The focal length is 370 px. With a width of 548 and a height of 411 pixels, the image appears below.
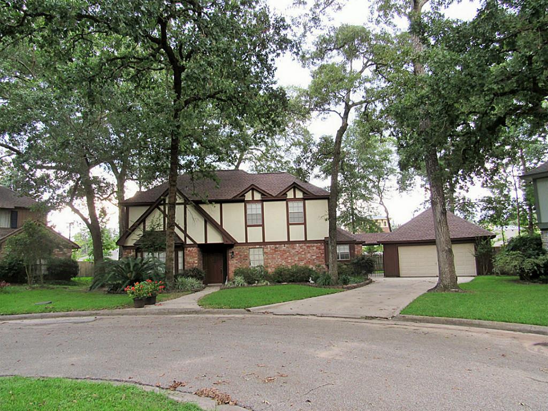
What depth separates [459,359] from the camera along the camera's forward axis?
5.82m

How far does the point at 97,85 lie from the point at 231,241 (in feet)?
37.1

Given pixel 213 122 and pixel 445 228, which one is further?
pixel 213 122

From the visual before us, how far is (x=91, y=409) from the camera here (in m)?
3.64

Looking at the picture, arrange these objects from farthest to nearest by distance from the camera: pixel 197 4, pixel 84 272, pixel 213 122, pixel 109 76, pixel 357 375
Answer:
1. pixel 84 272
2. pixel 213 122
3. pixel 109 76
4. pixel 197 4
5. pixel 357 375

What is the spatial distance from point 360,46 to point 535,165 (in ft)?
79.4

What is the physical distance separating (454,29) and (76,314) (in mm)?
14464

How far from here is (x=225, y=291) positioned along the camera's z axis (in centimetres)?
1584

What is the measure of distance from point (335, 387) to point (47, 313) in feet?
34.9

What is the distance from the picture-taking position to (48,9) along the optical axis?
8.65 meters

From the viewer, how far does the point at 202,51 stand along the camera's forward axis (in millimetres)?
11375

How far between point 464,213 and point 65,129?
3499 centimetres

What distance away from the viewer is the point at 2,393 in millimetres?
4121

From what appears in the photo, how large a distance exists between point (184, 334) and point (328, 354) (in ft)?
11.4

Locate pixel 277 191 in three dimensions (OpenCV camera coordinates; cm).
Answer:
(22, -86, 2362)

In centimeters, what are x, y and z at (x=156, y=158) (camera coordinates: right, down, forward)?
(-581, -234, 1847)

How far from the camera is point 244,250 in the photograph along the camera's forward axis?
22594 mm

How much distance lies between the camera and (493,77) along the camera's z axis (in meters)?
10.8

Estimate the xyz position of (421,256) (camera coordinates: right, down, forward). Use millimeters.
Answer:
(10541, 3616, 26719)

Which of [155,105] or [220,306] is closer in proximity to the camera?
[220,306]

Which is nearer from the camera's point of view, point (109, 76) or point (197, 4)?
point (197, 4)

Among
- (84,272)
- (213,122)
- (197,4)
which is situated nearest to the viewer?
(197,4)

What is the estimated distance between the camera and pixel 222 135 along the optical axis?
20.4 meters
